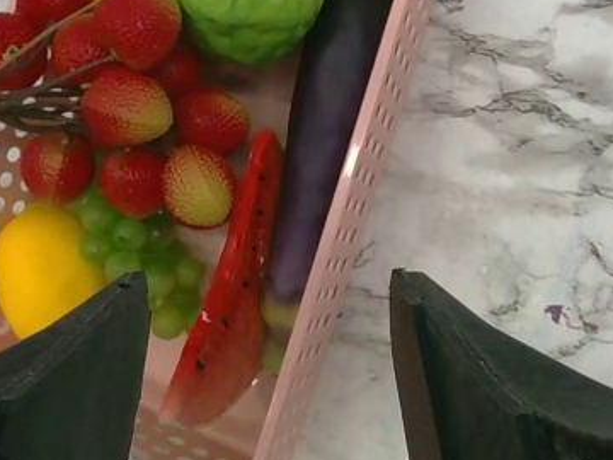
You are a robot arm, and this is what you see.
The forward offset of the pink basket at pixel x=387, y=45 from the gripper's fingertips along the gripper's axis is 15 cm.
Measured along the approach axis, the fingertips are short of the eggplant at pixel x=319, y=130 by 15 cm.
Seen from the wrist camera, the food at pixel x=130, y=113 is offset from the fingertips by 7 cm left.
